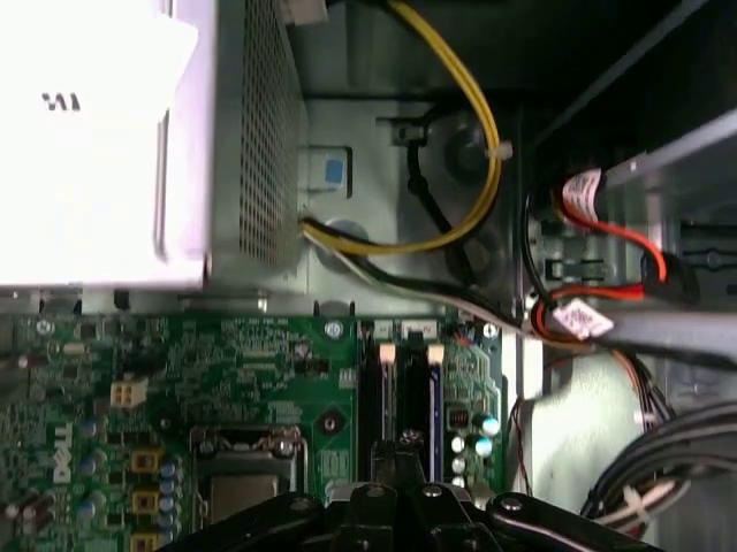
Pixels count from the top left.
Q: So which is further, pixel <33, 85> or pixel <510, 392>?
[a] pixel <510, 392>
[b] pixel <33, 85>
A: a
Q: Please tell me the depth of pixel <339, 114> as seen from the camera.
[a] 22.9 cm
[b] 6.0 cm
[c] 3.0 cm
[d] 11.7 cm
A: a
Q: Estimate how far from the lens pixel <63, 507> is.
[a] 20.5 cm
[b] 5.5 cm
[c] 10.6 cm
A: a
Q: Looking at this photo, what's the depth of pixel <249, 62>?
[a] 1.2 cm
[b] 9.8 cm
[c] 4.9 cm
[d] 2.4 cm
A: b
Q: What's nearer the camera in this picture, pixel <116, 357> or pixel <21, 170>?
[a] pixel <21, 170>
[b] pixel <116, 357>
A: a
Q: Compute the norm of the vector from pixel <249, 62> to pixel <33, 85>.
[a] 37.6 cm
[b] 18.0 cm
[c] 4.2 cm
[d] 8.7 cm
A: c
